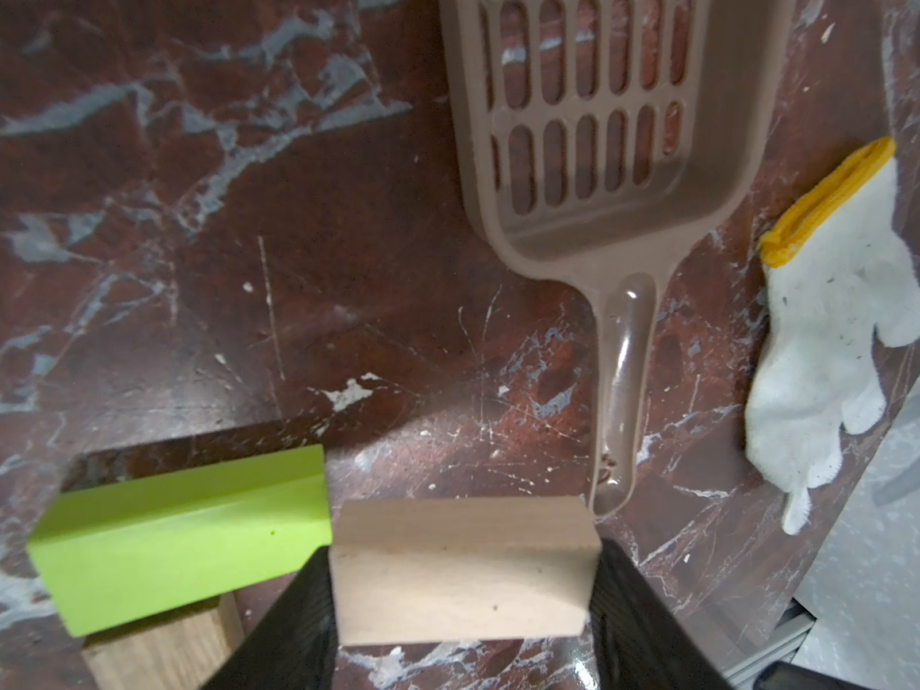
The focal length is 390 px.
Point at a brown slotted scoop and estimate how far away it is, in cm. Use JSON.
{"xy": [603, 119], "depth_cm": 11.0}
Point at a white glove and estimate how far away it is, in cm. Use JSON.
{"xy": [831, 335], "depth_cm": 18.6}
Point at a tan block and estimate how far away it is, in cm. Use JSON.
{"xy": [463, 572], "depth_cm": 8.4}
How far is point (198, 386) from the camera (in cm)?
9.6
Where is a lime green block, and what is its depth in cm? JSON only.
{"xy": [180, 537], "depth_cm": 9.3}
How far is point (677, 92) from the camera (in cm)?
11.6
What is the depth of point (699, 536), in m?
0.239
